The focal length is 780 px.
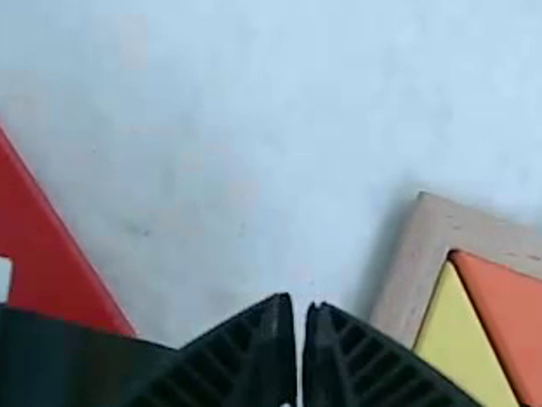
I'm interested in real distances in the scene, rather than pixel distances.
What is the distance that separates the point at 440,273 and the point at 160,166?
0.07 meters

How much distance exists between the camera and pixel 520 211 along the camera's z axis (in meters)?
0.18

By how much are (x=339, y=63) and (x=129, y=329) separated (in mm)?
79

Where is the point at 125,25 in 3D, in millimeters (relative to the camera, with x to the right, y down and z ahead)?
(-35, -43, 195)

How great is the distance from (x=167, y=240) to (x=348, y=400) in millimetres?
90

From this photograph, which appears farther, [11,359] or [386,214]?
[386,214]

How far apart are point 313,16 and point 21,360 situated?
0.11 m

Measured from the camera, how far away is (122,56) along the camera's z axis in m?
0.19

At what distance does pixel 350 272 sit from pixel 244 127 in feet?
0.14

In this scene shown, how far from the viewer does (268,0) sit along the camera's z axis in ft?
0.62

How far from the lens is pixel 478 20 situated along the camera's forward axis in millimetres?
184

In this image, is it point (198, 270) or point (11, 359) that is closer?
point (11, 359)

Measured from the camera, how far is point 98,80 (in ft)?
0.64

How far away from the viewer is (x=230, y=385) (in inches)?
4.37

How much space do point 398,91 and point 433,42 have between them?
1.4 cm

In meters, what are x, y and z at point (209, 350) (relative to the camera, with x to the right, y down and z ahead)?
(-0.009, 0.022, 0.116)

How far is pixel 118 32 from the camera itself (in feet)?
0.64

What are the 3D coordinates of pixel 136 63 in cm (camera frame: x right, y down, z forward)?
(-3.2, -3.4, 19.3)

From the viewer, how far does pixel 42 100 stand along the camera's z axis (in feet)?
0.64

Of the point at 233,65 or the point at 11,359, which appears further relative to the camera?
the point at 233,65

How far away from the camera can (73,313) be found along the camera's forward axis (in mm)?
184
